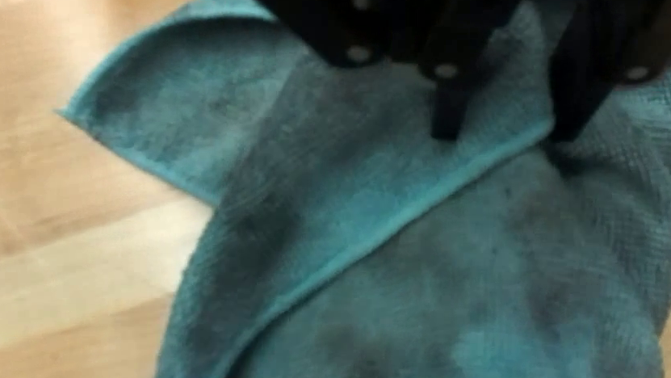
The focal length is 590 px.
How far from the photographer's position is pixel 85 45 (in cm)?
19.7

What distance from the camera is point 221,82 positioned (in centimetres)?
18.8

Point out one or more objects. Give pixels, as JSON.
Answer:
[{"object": "teal cloth", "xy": [427, 308]}]

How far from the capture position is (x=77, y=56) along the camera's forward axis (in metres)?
0.197

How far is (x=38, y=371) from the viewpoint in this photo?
19.8 cm

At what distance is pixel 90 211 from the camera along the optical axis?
0.643 ft

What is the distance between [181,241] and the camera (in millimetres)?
193
